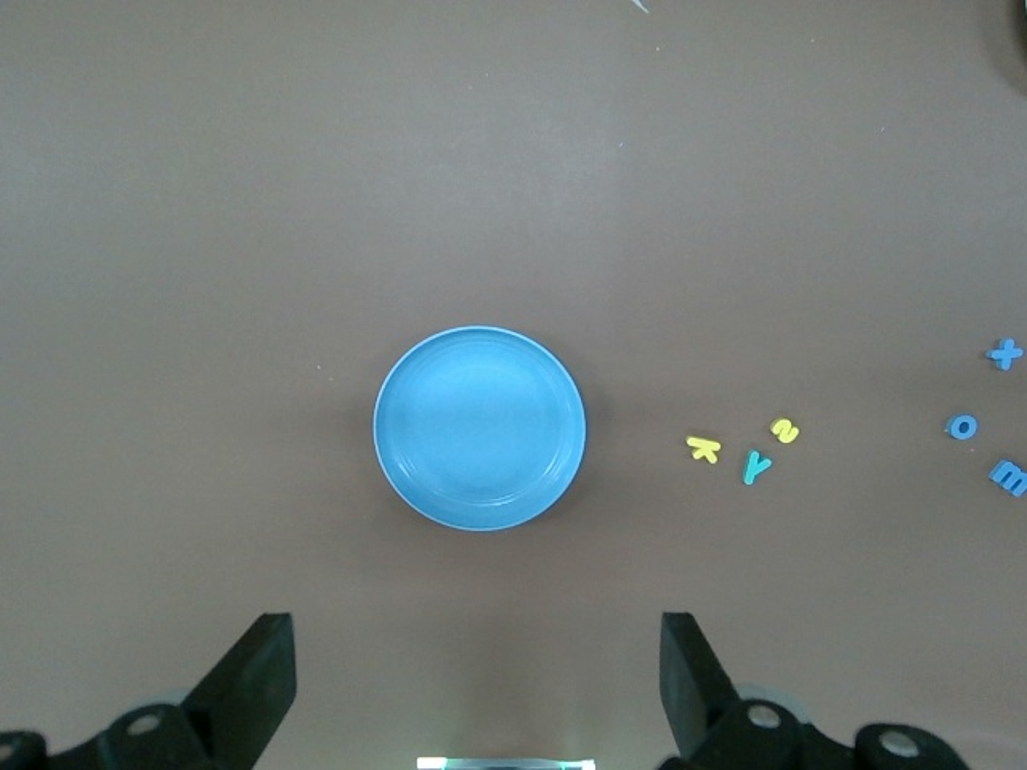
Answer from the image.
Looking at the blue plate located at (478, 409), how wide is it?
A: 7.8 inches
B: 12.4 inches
A

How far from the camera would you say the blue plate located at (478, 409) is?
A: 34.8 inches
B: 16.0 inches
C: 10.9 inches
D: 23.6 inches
D

